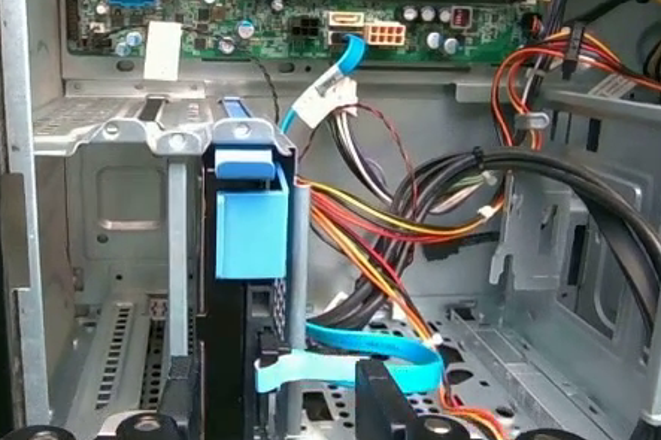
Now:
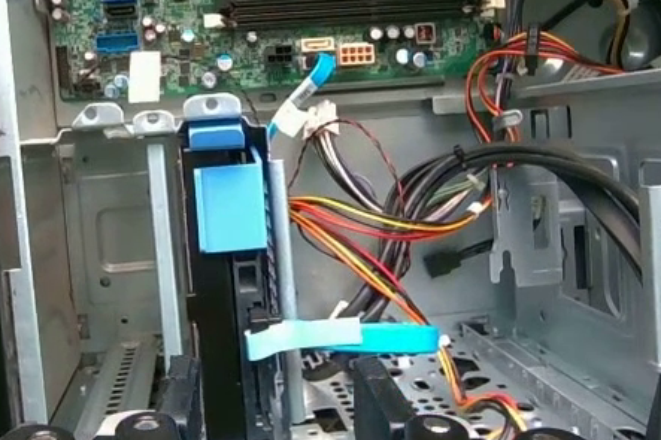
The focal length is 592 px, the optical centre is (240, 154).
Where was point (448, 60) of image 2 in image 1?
[480, 47]
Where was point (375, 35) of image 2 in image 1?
[408, 15]
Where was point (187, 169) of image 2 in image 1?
[209, 188]
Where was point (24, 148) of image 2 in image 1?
[37, 157]
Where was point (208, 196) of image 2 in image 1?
[229, 223]
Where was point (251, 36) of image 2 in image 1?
[277, 4]
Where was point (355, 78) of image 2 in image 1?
[381, 57]
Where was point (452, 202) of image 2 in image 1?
[461, 194]
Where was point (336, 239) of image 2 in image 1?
[343, 232]
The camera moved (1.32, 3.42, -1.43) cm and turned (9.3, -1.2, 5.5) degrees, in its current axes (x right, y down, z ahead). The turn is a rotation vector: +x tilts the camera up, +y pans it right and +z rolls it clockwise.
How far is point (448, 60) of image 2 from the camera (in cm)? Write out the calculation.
Same point in image 1: (480, 47)
Lens distortion: small
Without the rotation = (480, 47) rotated by (-9.3, 1.2, -5.5) degrees = (483, 121)
Shift in y = 121 − 60 = 61 px
Pixels from centre = 121 − 154 = -33 px
Depth = (focal length × move down − pixels from centre × move ahead) / shift = (592 × 3.42 − (-33) × (-1.43)) / 61 = (2024.64 − 47.19) / 61 = 1977.45 / 61 = 32.4 cm
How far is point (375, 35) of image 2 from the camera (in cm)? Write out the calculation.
Same point in image 1: (408, 15)
Lens distortion: small
Without the rotation = (408, 15) rotated by (-9.3, 1.2, -5.5) degrees = (408, 97)
Shift in y = 97 − 35 = 62 px
Pixels from centre = 97 − 154 = -57 px
Depth = (focal length × move down − pixels from centre × move ahead) / shift = (592 × 3.42 − (-57) × (-1.43)) / 62 = (2024.64 − 81.51) / 62 = 1943.13 / 62 = 31.3 cm
